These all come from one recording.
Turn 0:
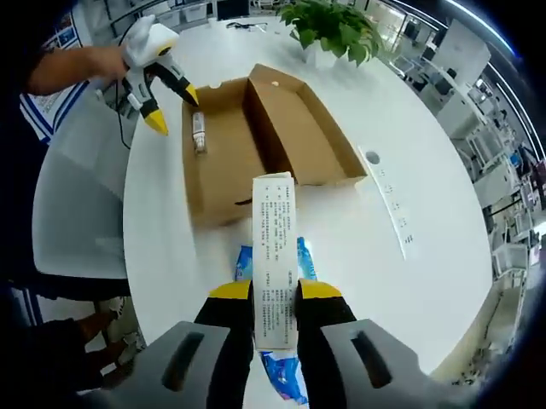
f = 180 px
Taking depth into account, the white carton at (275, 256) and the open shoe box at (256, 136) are 326 millimeters apart.
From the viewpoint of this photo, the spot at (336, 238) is 310 millimeters away.
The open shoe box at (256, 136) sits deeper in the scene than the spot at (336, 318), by 312 millimeters.
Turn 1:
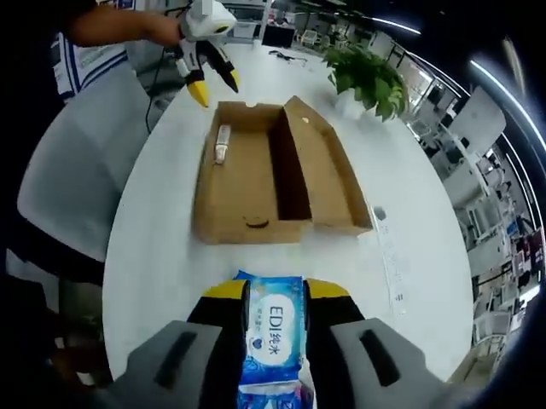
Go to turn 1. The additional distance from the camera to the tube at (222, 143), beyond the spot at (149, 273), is 132 millimeters.
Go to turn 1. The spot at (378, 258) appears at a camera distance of 330 millimeters.
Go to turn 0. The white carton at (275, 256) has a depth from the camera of 105 millimeters.
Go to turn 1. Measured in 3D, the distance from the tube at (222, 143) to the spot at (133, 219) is 243 millimeters.
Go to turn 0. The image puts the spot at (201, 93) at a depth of 329 millimeters.
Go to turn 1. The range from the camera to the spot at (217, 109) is 347 millimeters.
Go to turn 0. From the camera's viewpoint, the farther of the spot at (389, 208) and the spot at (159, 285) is the spot at (389, 208).
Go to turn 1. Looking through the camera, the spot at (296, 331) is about 206 millimeters away.
